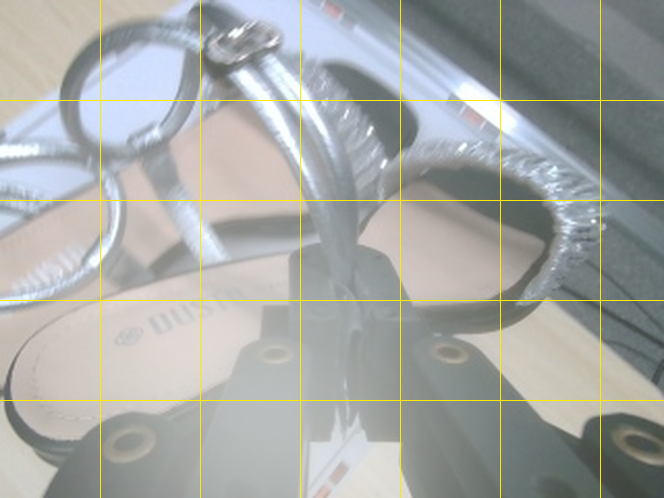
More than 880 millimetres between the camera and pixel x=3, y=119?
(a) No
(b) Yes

(a) No

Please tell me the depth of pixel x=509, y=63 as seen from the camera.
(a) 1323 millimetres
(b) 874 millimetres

(a) 1323 millimetres

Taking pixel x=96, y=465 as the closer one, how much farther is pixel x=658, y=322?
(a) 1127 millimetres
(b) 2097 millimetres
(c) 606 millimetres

(a) 1127 millimetres

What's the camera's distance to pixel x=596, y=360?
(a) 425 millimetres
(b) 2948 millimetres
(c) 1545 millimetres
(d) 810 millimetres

(a) 425 millimetres

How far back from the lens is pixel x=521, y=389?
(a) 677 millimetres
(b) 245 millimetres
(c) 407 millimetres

(c) 407 millimetres

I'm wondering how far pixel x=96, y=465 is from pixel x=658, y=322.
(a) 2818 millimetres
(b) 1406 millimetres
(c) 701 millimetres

(b) 1406 millimetres

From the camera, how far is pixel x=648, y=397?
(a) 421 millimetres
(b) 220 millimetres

(a) 421 millimetres

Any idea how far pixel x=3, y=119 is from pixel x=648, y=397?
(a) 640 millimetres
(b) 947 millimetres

(a) 640 millimetres

